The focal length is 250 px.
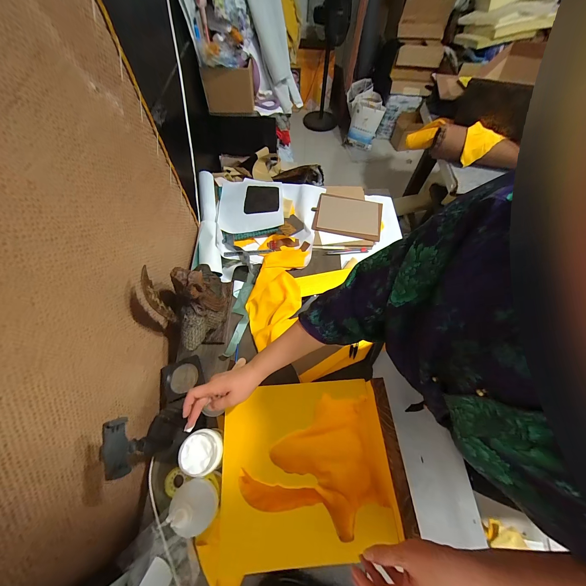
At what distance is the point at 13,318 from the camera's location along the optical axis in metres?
0.304

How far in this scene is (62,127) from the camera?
1.136ft

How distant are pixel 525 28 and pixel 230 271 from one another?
2.285 meters

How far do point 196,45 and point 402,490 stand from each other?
1.434m

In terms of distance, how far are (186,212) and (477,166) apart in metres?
1.111

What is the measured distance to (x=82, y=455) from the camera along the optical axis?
415 millimetres

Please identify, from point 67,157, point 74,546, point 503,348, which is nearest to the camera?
point 503,348

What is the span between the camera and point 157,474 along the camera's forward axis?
53.7 centimetres

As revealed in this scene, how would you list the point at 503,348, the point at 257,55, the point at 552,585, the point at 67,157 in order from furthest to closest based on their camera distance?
the point at 257,55 → the point at 67,157 → the point at 552,585 → the point at 503,348

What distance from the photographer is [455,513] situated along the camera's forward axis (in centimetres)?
51.7

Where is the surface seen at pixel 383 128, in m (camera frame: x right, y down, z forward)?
(0.769, -1.401, 2.096)

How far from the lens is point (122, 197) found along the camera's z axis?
468 mm

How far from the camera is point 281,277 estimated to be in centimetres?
74.2

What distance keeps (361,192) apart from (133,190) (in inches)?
30.15

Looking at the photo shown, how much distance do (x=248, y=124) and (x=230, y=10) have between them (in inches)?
13.64

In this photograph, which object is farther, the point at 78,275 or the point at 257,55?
the point at 257,55

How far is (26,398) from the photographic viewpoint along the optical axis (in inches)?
12.92

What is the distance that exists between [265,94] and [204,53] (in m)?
0.293

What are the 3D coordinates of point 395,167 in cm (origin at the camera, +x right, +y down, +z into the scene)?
(85.5, -104.6, 205.6)

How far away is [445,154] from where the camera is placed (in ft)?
3.309

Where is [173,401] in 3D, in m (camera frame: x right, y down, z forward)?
(-0.290, 0.263, 0.596)

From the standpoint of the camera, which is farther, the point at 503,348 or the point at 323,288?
the point at 323,288
